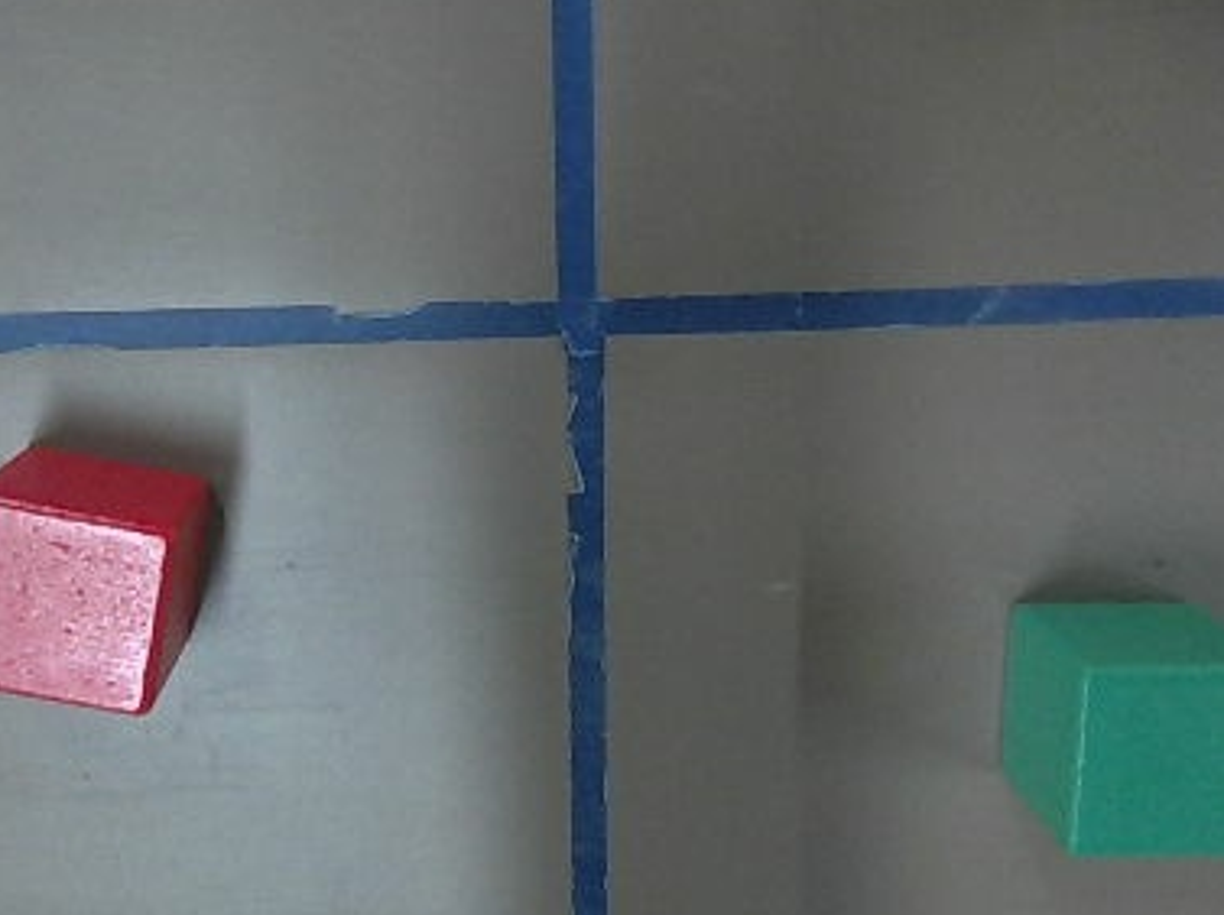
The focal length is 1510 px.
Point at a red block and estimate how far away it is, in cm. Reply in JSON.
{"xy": [82, 562], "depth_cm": 34.9}
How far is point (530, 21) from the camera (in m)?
0.37
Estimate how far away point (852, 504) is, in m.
0.40
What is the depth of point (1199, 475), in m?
0.39
